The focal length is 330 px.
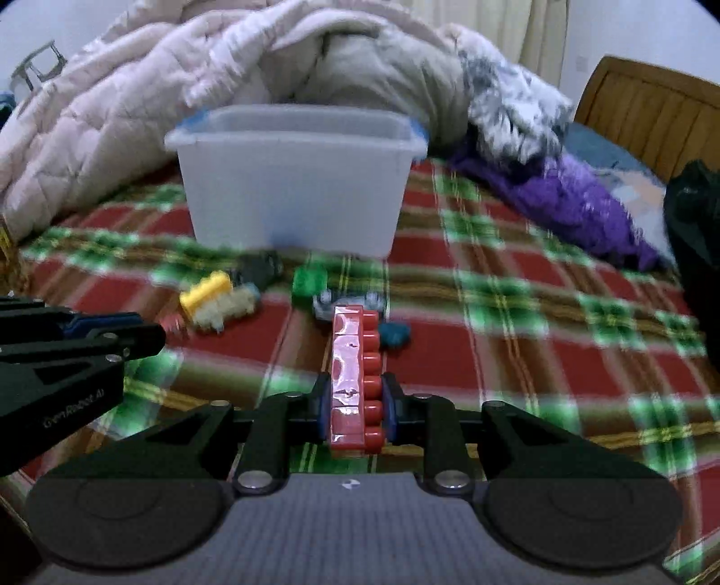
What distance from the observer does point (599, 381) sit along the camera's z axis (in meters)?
0.245

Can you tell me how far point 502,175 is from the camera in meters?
0.547

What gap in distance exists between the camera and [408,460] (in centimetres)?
19.7

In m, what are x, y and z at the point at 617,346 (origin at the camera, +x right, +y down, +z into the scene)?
(0.287, 0.049, 0.282)

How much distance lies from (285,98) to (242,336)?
1.828 feet

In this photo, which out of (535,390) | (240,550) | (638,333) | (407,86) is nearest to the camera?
(240,550)

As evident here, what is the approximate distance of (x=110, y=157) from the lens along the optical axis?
42.1cm

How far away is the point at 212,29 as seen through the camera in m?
0.477

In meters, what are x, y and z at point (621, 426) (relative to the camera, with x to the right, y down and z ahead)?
(0.228, 0.107, 0.205)

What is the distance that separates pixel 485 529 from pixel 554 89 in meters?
0.835

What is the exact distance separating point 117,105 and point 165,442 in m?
0.607

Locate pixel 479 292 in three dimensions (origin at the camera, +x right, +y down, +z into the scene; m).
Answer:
(0.128, -0.009, 0.330)

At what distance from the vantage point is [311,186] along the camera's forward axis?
1.024 ft

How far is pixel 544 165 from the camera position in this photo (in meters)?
0.504

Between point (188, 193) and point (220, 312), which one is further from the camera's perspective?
point (188, 193)

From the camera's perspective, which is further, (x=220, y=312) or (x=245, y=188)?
(x=245, y=188)

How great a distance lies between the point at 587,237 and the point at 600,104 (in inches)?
48.76

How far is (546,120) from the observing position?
51.3 cm

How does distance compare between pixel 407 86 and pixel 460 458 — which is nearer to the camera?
pixel 460 458

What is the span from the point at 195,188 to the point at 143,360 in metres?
0.186

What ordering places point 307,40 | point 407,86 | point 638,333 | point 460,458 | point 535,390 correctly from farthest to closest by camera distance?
point 407,86 > point 307,40 > point 638,333 > point 535,390 > point 460,458

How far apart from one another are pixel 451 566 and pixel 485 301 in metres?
0.311

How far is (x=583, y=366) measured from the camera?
26.0 centimetres
